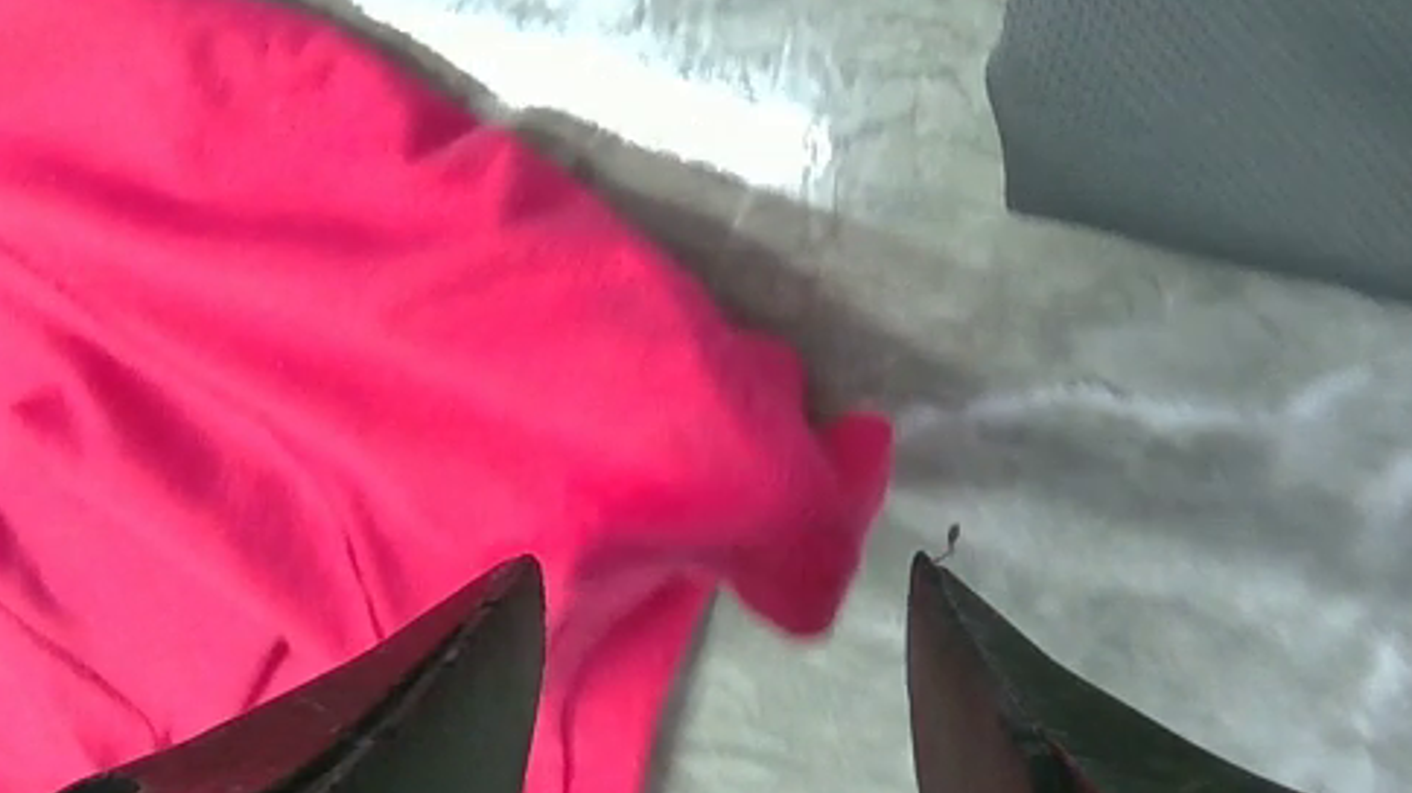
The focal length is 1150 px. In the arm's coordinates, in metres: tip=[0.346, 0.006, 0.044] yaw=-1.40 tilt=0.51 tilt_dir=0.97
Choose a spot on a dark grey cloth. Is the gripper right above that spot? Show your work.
Dark grey cloth: pixel (1337, 27)
Going straight down, the gripper lands at: (754, 539)
Error right in the picture ≈ 0.059 m
Error up in the picture ≈ 0.070 m
Picture right, in the arm's axes = (cos(yaw), sin(yaw)) = (cos(-1.40), sin(-1.40)) = (0.170, -0.985)
Picture up, in the arm's axes = (-sin(yaw), cos(yaw)) = (0.985, 0.170)
Move = error right × picture right + error up × picture up = 0.059 × (0.170, -0.985) + 0.070 × (0.985, 0.170) = (0.079, -0.046) m
New position = tip + move = (0.346, 0.006) + (0.079, -0.046) = (0.425, -0.040) m
Length of the move = √(0.079² + (-0.046)²) = 0.091 m
Lined up (within 0.02 m)? 0.091 ≥ 0.02, so no
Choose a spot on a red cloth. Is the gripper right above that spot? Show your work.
Red cloth: pixel (217, 348)
Going straight down, the gripper lands at: (754, 539)
Error right in the picture ≈ -0.100 m
Error up in the picture ≈ 0.009 m
Picture right, in the arm's axes = (cos(yaw), sin(yaw)) = (cos(-1.40), sin(-1.40)) = (0.170, -0.985)
Picture up, in the arm's axes = (-sin(yaw), cos(yaw)) = (0.985, 0.170)
Move = error right × picture right + error up × picture up = -0.100 × (0.170, -0.985) + 0.009 × (0.985, 0.170) = (-0.008, 0.100) m
New position = tip + move = (0.346, 0.006) + (-0.008, 0.100) = (0.338, 0.106) m
Length of the move = √((-0.008)² + 0.100²) = 0.100 m
Lined up (within 0.02 m)? 0.100 ≥ 0.02, so no
